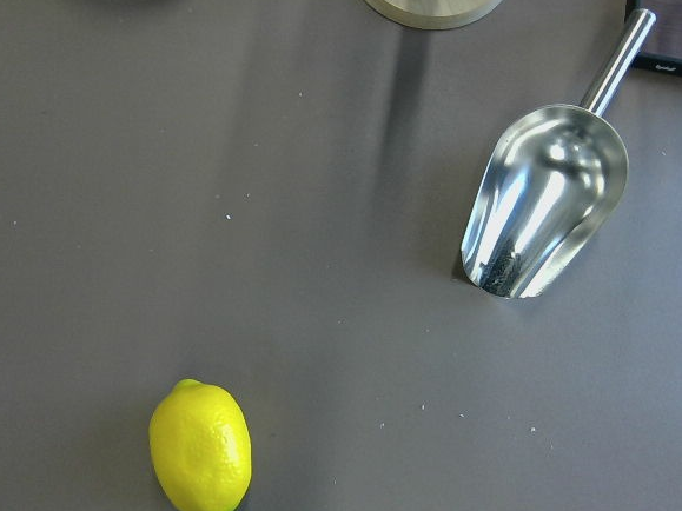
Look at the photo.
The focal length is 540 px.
**Question:** Please report the distance between the lens and the spot at (98, 38).
A: 464 mm
B: 252 mm
**Answer:** A

**Question:** Camera distance of the spot at (312, 171)?
A: 161 mm
B: 266 mm
C: 728 mm
D: 440 mm
**Answer:** D

**Question:** Depth reading at the spot at (414, 380)?
A: 406 mm
B: 612 mm
**Answer:** A

**Question:** i need the depth for the spot at (673, 95)
A: 207 mm
B: 1001 mm
C: 455 mm
D: 2201 mm
**Answer:** C

**Question:** The spot at (673, 95) to the spot at (312, 171), how far?
A: 77 mm
B: 312 mm
C: 155 mm
D: 628 mm
**Answer:** B

**Question:** Need depth of the spot at (469, 34) from the camera.
A: 947 mm
B: 467 mm
**Answer:** B

**Question:** Give me the range from the camera to the spot at (258, 95).
A: 454 mm
B: 279 mm
**Answer:** A

